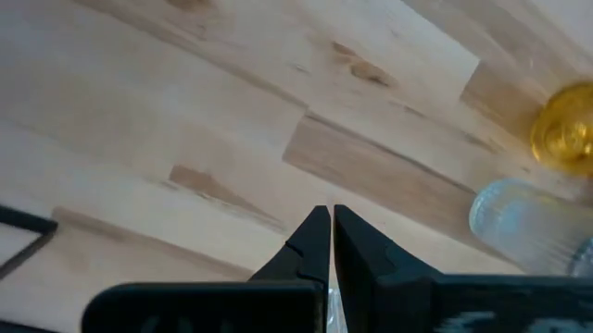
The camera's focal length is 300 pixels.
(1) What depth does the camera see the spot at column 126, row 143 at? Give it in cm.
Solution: 19.1
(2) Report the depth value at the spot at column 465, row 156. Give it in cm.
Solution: 24.4
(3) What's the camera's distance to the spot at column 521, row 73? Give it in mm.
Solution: 234
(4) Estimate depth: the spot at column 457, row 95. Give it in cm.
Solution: 22.8
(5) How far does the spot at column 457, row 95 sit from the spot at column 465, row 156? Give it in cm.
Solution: 5.1
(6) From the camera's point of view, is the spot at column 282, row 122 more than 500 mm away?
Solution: No.
